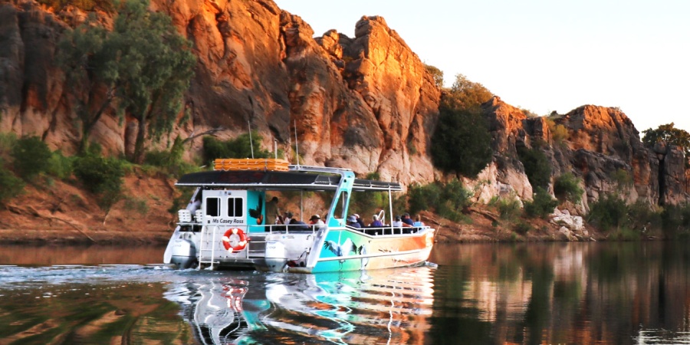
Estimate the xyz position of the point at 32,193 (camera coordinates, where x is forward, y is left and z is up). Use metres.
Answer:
(47.56, 16.46, -1.11)

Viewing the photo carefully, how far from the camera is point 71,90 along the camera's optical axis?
54562 millimetres

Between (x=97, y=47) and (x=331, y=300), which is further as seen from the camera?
(x=97, y=47)

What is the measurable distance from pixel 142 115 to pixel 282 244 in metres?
29.5

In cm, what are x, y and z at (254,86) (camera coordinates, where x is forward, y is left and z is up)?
(6600, 658, 630)

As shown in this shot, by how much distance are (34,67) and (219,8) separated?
54.2 feet

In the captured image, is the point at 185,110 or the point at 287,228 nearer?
the point at 287,228

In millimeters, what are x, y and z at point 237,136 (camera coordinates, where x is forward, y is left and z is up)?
(62844, 7497, 2534)

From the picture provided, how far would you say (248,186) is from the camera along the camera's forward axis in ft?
94.3

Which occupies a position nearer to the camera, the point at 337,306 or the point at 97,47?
the point at 337,306

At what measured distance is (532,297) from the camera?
2398 cm

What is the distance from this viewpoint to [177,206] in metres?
50.3

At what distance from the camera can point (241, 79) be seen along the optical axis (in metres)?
65.2

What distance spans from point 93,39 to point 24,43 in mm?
5900

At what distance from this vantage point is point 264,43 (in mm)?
68188

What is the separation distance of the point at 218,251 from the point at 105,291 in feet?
24.1

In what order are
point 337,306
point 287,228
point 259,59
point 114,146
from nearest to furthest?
point 337,306
point 287,228
point 114,146
point 259,59

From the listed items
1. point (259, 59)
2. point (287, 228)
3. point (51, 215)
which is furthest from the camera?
point (259, 59)

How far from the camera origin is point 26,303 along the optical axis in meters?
17.8

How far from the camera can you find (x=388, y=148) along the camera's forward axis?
76250 millimetres

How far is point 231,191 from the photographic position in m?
28.8

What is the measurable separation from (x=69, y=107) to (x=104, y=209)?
912cm

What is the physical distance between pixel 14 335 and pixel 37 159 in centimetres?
3597
